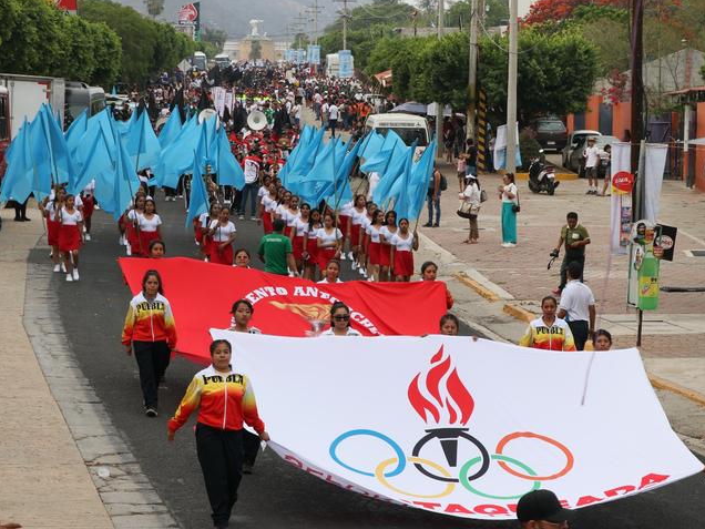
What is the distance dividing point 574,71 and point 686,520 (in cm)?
3993

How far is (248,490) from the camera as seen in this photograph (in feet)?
36.1

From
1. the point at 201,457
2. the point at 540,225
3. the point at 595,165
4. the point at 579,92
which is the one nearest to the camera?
the point at 201,457

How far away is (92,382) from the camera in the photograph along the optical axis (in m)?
14.8

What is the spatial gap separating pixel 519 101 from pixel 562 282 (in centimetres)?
2902

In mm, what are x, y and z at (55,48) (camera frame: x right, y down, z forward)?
(-12018, -8762, 58182)

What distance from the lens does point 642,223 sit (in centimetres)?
1817

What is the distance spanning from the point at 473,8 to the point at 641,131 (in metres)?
21.2

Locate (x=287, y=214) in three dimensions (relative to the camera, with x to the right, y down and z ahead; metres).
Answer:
(-0.99, -0.77, 21.98)

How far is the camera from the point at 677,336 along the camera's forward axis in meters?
18.8

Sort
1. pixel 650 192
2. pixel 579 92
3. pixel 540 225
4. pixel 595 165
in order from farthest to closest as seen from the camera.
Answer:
pixel 579 92
pixel 595 165
pixel 540 225
pixel 650 192

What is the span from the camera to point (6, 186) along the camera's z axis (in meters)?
25.9

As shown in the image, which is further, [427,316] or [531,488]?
[427,316]

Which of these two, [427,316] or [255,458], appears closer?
[255,458]

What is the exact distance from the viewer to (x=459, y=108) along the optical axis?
50.1 meters

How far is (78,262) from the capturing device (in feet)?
76.4

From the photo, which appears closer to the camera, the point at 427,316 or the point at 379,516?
the point at 379,516

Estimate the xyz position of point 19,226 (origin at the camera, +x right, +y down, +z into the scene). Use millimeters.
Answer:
(-6929, -784, 29860)

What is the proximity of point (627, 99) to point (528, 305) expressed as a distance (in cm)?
3291

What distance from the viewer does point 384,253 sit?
21.4m

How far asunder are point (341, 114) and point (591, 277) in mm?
50408

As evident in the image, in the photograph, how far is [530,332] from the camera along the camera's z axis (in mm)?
12756

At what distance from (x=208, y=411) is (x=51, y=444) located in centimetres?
290
